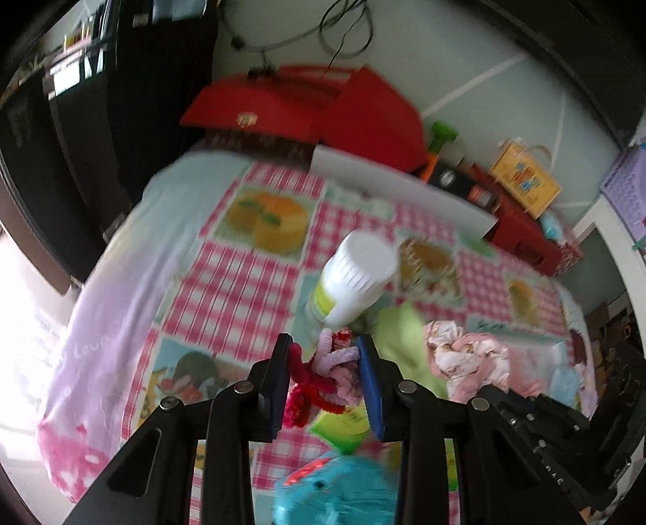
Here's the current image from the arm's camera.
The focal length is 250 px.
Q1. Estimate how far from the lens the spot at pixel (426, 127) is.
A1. Roughly 57.0 centimeters.

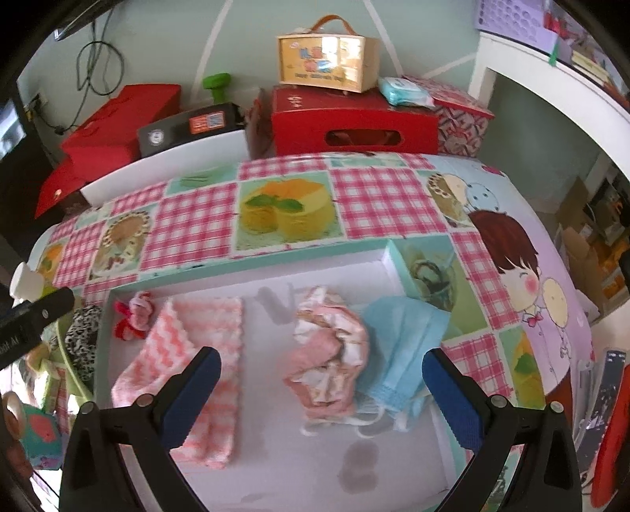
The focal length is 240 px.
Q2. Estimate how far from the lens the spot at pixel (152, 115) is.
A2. Roughly 31.9 centimeters.

